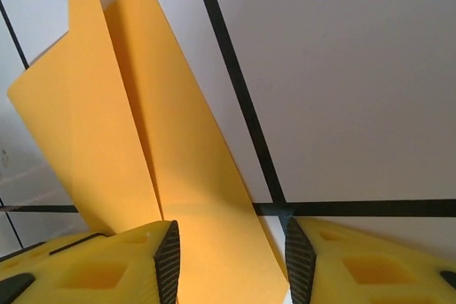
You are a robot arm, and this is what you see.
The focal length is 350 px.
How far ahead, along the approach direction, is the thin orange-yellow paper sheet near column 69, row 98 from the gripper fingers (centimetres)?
5.2 centimetres
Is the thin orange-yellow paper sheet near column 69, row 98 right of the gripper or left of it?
left
